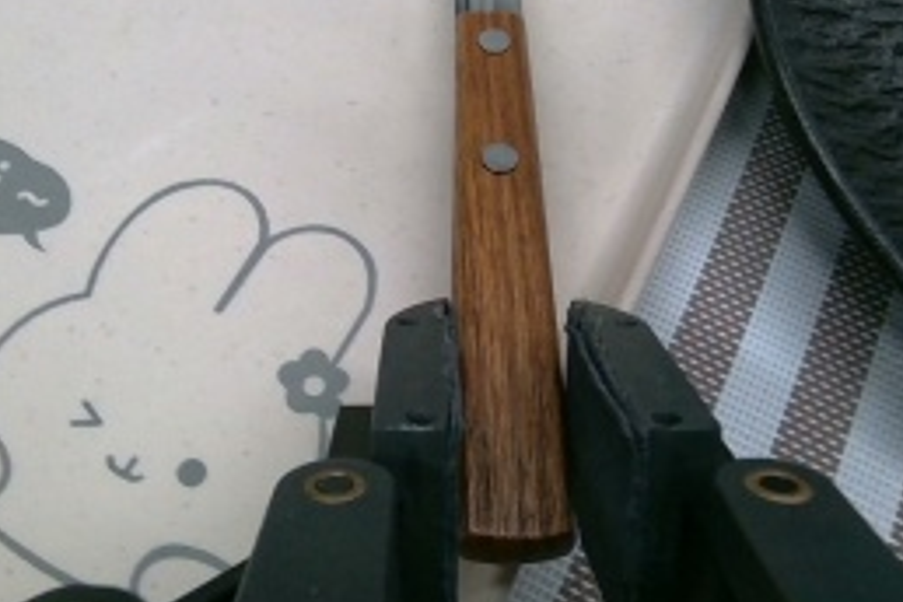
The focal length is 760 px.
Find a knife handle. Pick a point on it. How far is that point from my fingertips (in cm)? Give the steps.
Where the fingertips would meet: at (503, 362), depth ≈ 11.2 cm
Knife handle: at (512, 467), depth ≈ 8.9 cm
Ahead = object depth − fingertip depth = 8.9 − 11.2 = -2.3 cm
Right of the fingertips ≈ -0.1 cm
Down from the fingertips ≈ 1.1 cm
Straight-line distance = √(ahead² + right² + down²) = √((-2.3)² + (-0.1)² + 1.1²) = 2.6 cm
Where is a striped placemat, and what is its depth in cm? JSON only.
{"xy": [838, 386], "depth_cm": 13.4}
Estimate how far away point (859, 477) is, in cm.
12.8
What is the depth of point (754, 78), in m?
0.160
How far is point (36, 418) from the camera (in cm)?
12.7
